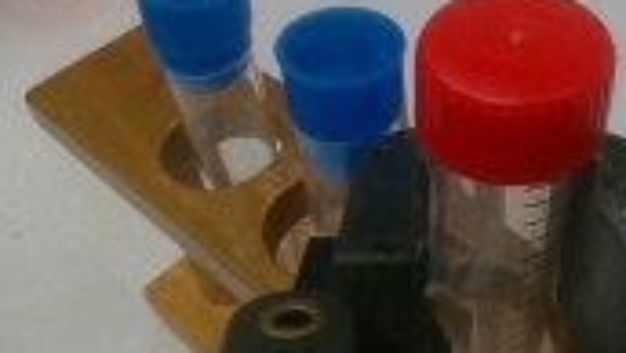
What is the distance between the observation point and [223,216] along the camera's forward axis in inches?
5.19

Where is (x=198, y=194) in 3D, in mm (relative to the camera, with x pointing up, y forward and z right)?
(-3, 137, -19)

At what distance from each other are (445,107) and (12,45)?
30.0 cm

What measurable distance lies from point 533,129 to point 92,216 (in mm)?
214

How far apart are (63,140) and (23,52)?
18.8 centimetres

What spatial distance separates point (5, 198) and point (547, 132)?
0.24m

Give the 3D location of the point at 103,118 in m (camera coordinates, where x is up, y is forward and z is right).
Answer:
(0.011, 0.156, -0.039)

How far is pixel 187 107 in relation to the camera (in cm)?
12.5

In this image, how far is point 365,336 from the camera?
75mm

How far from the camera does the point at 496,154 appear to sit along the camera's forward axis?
0.225 ft

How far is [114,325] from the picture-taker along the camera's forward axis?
0.23m

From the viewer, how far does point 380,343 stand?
7.5 centimetres

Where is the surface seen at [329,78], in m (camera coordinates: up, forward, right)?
(0.010, 0.080, 0.002)

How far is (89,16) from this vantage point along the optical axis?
1.116 feet

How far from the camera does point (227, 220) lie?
0.430 ft

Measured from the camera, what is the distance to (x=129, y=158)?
5.77 inches

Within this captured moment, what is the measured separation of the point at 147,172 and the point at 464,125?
0.09 metres
